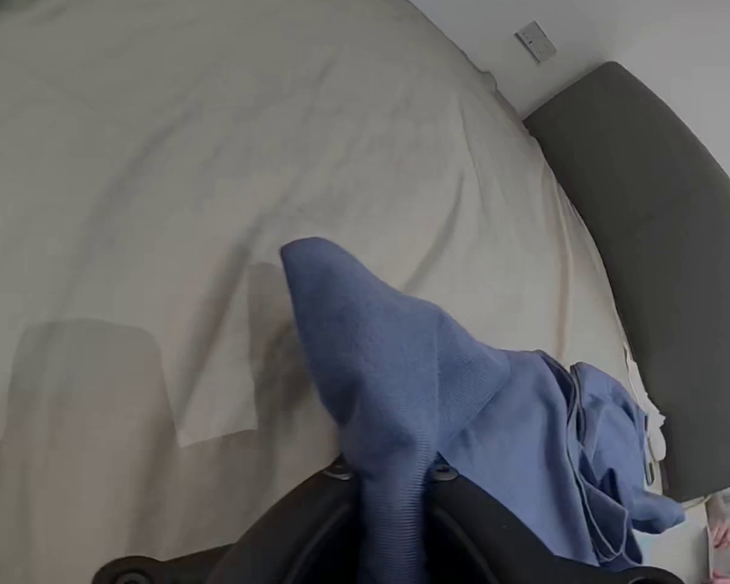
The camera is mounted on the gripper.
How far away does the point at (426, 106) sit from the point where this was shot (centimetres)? 36.4 centimetres.
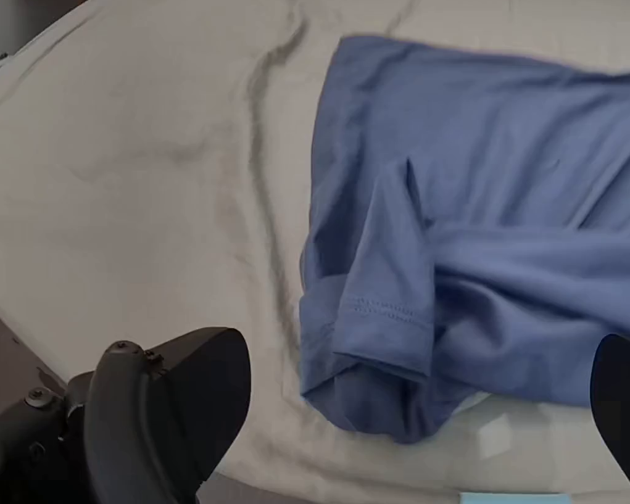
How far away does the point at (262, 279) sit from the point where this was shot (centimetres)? 20.7 centimetres.
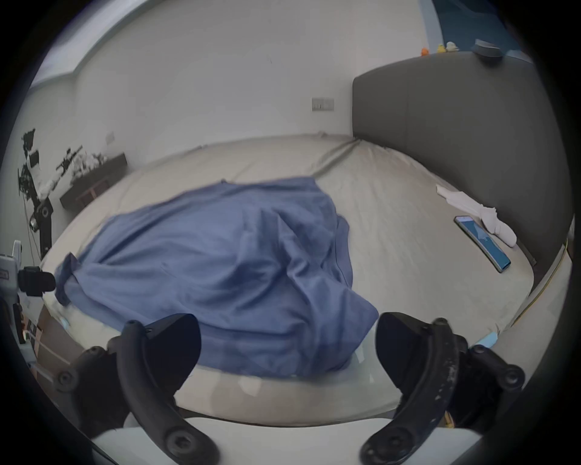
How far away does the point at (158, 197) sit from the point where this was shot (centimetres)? 43.2 centimetres.
